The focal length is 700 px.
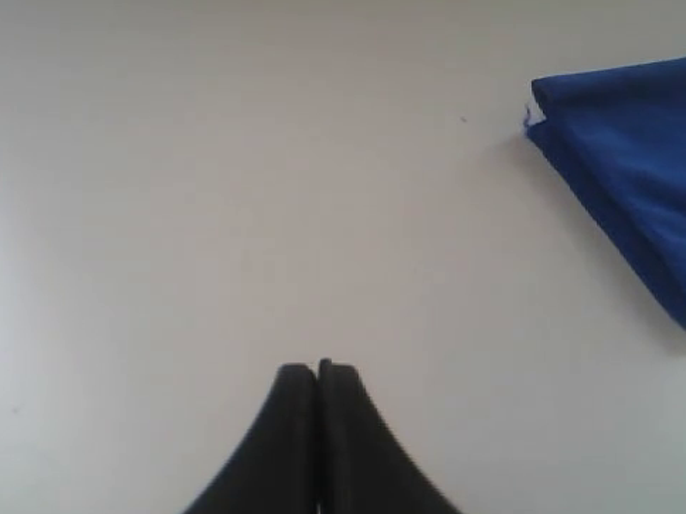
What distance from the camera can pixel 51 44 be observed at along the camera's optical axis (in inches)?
18.81

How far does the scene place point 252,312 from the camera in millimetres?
285

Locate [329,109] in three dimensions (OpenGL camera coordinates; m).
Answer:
(-0.008, 0.086, -0.401)

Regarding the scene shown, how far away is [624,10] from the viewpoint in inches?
18.91

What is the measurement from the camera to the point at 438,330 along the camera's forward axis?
0.276m

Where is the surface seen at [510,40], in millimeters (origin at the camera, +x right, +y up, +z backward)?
(109, 141, -457)

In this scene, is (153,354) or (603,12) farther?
(603,12)

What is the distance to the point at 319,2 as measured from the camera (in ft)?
1.695

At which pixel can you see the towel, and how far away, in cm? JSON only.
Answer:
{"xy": [655, 160], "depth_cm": 32.9}

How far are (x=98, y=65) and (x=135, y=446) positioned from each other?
0.984ft

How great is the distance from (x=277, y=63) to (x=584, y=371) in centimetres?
28.2

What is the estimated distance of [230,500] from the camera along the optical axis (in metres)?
0.077

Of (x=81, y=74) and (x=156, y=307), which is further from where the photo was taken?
(x=81, y=74)

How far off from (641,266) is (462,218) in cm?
7.6

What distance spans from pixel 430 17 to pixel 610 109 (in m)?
0.181

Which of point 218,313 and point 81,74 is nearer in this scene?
point 218,313

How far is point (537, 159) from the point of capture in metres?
0.359

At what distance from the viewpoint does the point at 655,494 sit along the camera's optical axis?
22.6 cm
